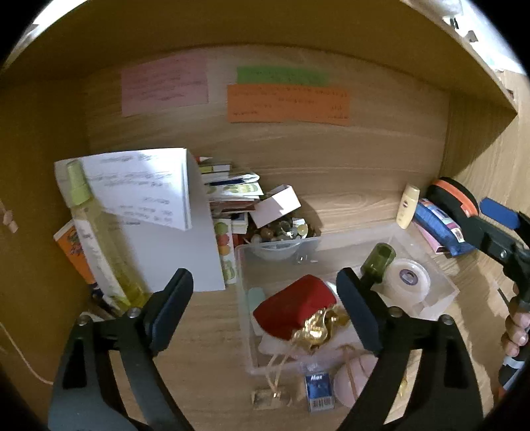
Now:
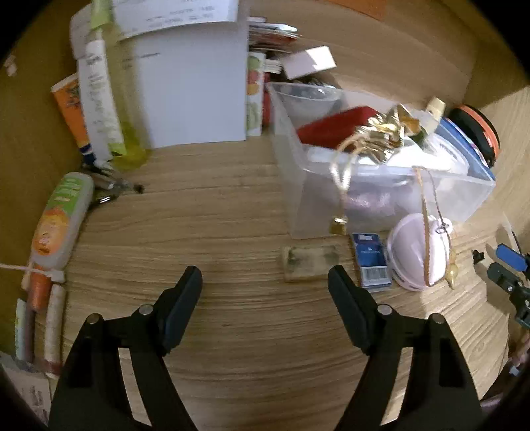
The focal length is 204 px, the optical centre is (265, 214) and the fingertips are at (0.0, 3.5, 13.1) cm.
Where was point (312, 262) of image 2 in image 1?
[271, 401]
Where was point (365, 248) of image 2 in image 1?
[314, 385]
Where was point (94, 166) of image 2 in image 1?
[104, 301]
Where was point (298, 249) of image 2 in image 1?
[261, 393]
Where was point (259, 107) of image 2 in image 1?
[233, 263]
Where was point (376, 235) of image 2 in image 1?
[327, 373]
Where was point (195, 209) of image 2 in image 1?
[190, 358]
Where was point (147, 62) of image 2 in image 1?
[132, 228]
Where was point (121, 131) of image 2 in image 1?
[123, 290]
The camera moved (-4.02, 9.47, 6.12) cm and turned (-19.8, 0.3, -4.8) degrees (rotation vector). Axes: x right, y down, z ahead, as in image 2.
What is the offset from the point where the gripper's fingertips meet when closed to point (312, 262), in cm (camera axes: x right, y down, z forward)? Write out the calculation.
Match in image 1: (271, 401)
Lens distortion: too large to triangulate
Depth ~ 13.2 cm
Right of the camera ~ 3.2 cm
Down from the camera ~ 3.2 cm
From the fingertips = (right, down, depth) - fingertips = (3.2, 3.2, 13.2) - (0.0, 3.5, 13.1) = (3.2, -0.3, 0.1) cm
Would the fingertips close on that exact spot? maybe
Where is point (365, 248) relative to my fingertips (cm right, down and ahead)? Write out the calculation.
Match in image 1: (314, 385)
Lens distortion: large, but it mostly cancels out here
With the camera's turn undone = (314, 385) rotated by (19.8, -0.3, 4.8) degrees = (295, 291)
Disparity in x = 295 - 365 = -70 px
Pixels from centre = 295 - 265 = 30 px
Depth = (focal length * move right - pixels from centre * move ahead) / disparity = (204 * (-4.02) - 30 * 6.12) / (-70) = (-820.08 - 183.6) / (-70) = -1003.68 / (-70) = 14.3 cm
Right of the camera ~ 7.7 cm
Down from the camera ~ 2.6 cm
From the fingertips = (right, down, depth) - fingertips = (7.7, 2.6, 14.3) - (0.0, 3.5, 13.1) = (7.7, -0.9, 1.2) cm
Would the fingertips close on that exact spot? no
